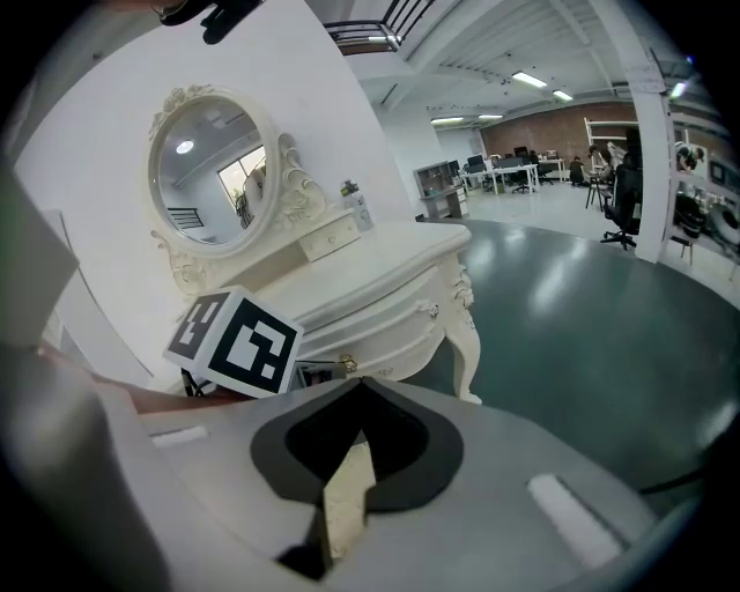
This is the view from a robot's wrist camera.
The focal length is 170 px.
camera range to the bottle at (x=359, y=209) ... 21.1 inches
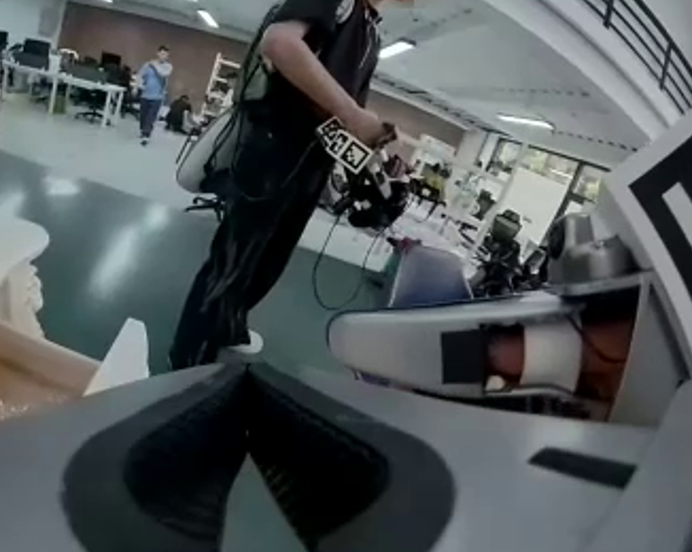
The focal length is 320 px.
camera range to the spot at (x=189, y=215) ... 97.0 inches
